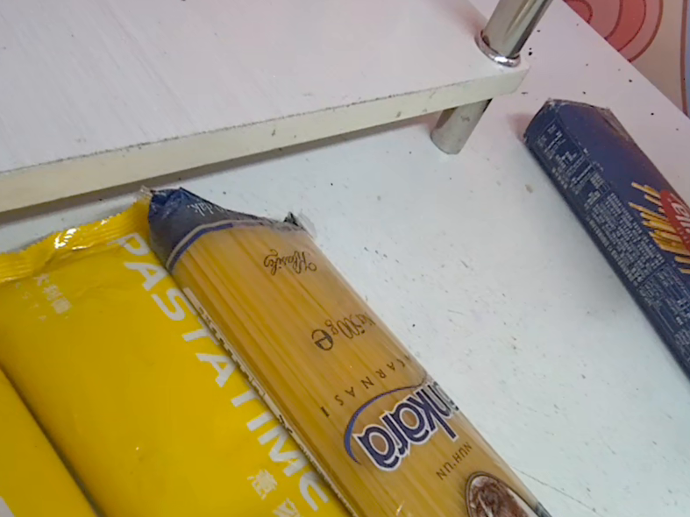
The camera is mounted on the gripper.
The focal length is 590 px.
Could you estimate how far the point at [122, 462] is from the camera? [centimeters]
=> 18.1cm
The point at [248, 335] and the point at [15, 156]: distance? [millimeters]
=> 93mm
